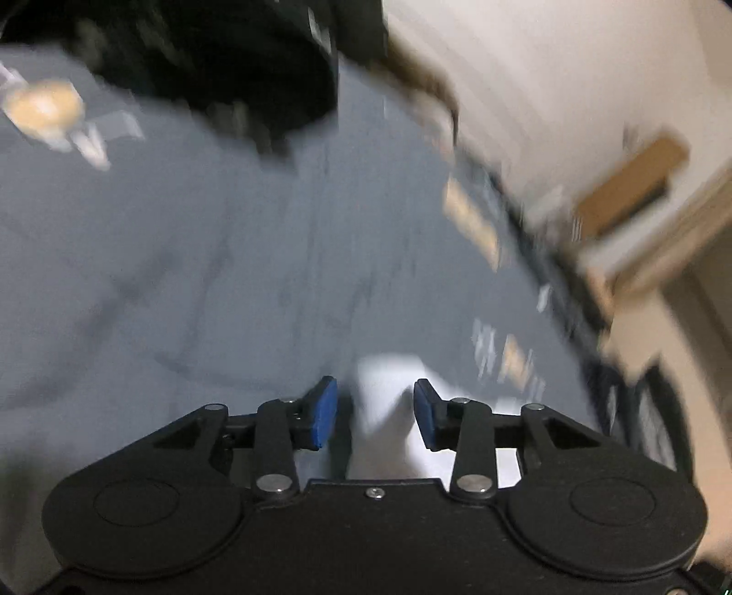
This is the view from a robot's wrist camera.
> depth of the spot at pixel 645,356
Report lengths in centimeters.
Maybe 137.8 centimeters.
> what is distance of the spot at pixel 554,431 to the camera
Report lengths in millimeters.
Around 80 millimeters.
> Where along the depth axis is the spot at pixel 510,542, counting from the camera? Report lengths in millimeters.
44 millimeters, roughly.
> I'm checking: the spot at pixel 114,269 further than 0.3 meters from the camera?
no
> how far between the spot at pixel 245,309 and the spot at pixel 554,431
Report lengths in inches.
It's about 6.1 inches.
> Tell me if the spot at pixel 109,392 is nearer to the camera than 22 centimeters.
yes
